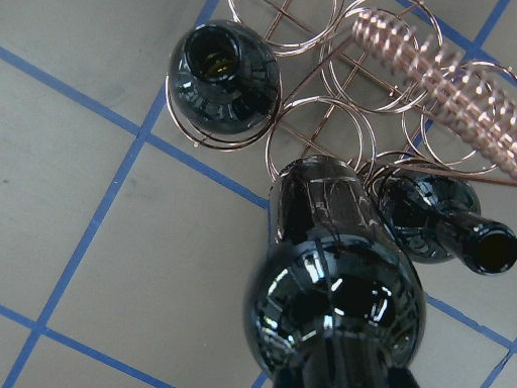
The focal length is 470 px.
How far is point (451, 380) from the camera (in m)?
0.55
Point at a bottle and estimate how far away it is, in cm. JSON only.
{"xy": [223, 71], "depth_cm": 21.0}
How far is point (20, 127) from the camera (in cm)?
44.5
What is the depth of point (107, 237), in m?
0.48
